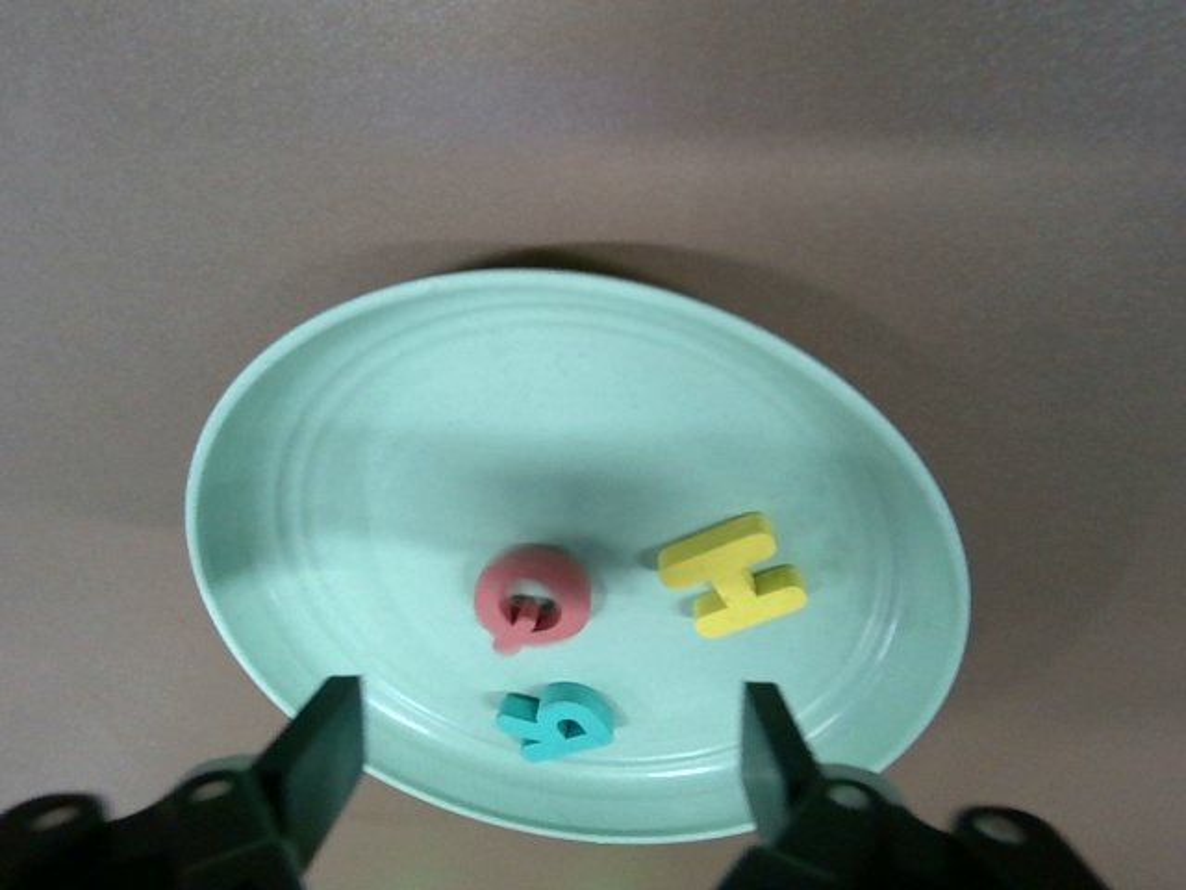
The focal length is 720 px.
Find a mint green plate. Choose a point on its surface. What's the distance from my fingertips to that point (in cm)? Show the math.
Where the fingertips would meet: pixel (553, 724), depth ≈ 16.4 cm
Mint green plate: pixel (334, 464), depth ≈ 19.4 cm
Ahead = object depth − fingertip depth = 19.4 − 16.4 = 3.0 cm
Right of the fingertips ≈ -6.1 cm
Down from the fingertips ≈ -5.9 cm
Distance = √(ahead² + right² + down²) = √(3.0² + (-6.1)² + (-5.9)²) = 9.0 cm
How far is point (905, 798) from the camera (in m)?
0.256
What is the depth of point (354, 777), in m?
0.148
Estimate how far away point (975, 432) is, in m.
0.171
